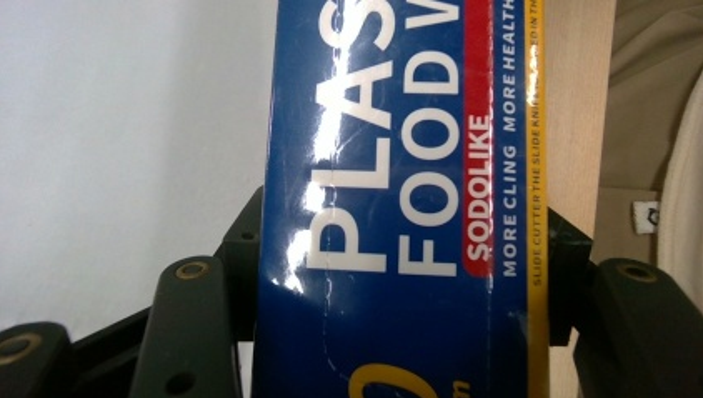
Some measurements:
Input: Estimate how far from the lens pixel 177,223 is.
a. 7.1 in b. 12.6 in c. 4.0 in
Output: a. 7.1 in
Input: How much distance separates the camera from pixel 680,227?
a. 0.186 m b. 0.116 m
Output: a. 0.186 m
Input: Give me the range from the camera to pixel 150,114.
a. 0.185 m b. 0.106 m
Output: a. 0.185 m
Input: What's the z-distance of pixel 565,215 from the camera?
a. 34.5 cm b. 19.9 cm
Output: b. 19.9 cm
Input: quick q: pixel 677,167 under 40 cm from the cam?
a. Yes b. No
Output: a. Yes
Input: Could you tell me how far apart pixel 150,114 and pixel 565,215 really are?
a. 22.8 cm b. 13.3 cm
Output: a. 22.8 cm
